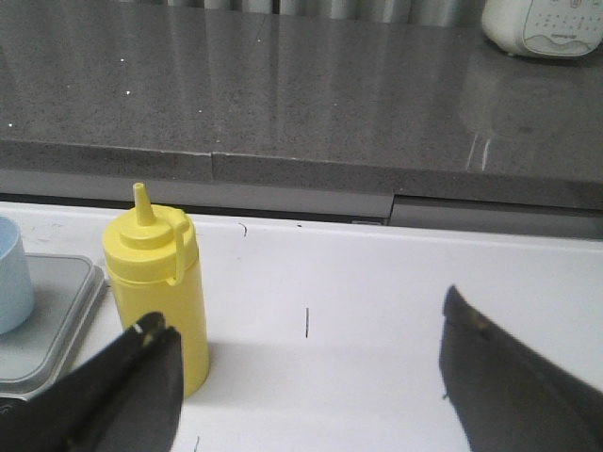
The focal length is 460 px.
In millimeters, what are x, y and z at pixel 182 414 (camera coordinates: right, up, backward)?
(-96, -164, -385)

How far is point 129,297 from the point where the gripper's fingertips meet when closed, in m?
0.229

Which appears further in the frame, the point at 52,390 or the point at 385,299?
the point at 385,299

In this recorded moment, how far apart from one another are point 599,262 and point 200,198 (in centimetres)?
49.9

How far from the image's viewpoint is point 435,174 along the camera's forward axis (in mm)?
546

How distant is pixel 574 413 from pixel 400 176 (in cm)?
49.5

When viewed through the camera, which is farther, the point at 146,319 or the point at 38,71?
the point at 38,71

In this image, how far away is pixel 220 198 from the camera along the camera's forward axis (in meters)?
0.589

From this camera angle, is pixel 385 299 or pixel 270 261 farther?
pixel 270 261

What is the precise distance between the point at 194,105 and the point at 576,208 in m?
0.509

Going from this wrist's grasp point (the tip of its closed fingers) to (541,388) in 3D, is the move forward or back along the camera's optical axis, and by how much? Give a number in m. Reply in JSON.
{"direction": "back", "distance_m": 0.041}

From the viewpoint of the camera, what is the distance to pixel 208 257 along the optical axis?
1.760 ft

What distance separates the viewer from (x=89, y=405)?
7.4 centimetres

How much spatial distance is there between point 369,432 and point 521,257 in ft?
1.022

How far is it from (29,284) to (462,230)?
493 mm

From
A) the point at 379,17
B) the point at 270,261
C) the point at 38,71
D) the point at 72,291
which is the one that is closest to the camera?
the point at 72,291

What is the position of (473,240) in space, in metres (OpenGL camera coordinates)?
(0.221, -0.032, -0.591)

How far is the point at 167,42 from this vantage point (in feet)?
2.756

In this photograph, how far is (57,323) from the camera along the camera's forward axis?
1.334ft

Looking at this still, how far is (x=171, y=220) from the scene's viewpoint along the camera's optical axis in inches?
12.25

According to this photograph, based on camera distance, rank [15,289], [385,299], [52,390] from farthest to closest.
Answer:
1. [385,299]
2. [15,289]
3. [52,390]

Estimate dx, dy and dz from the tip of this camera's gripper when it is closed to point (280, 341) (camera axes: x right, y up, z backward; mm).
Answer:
(-21, -90, -334)

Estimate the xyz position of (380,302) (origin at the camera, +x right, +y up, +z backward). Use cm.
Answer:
(8.7, -9.4, -49.7)

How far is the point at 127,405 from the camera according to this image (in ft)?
0.286

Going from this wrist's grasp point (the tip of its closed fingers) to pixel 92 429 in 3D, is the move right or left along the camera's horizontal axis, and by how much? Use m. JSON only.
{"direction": "left", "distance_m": 0.035}

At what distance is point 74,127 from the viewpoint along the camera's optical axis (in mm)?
567

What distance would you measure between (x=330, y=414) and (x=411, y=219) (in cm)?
29.3
